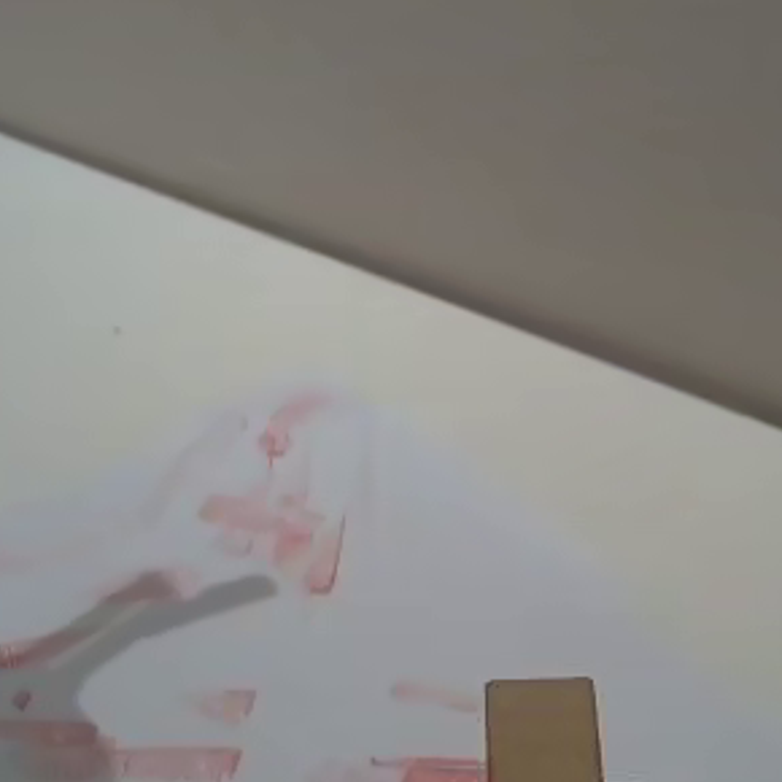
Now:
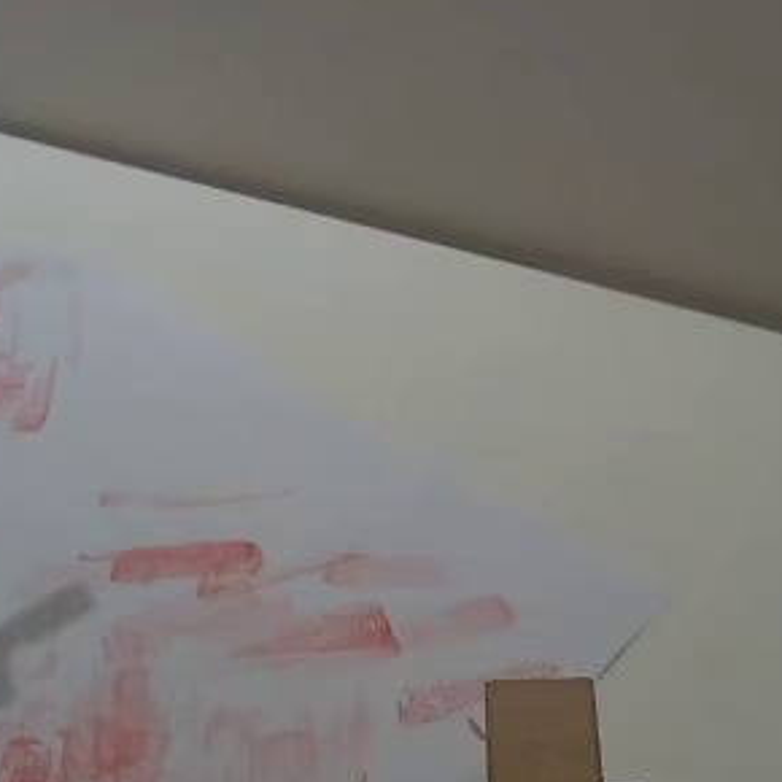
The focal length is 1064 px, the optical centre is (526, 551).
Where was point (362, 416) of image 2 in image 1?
[675, 624]
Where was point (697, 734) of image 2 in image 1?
out of view
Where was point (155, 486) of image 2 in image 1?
[449, 681]
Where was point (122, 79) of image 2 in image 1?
[431, 208]
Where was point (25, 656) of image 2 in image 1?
out of view
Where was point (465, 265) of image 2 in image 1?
[781, 448]
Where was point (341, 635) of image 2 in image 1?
out of view
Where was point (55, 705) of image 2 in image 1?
out of view
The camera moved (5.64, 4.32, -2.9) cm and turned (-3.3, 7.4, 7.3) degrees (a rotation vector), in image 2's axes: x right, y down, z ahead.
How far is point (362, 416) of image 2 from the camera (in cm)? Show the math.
Same point in image 1: (675, 624)
Lens distortion: small
With the camera's turn undone = (675, 624) rotated by (3.3, -7.4, -7.3) degrees = (541, 552)
Shift in x = 541 - 362 = 179 px
Pixels from centre = 541 - 526 = 15 px
Depth = (focal length · move right - pixels from centre · move ahead) / shift = (1064 · 5.64 - 15 · (-2.9)) / 179 = (6000.96 - (-43.5)) / 179 = 6044.46 / 179 = 33.8 cm
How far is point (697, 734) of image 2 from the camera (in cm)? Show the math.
Same point in image 1: out of view, so can't triangulate
Depth ≈ 26.4 cm
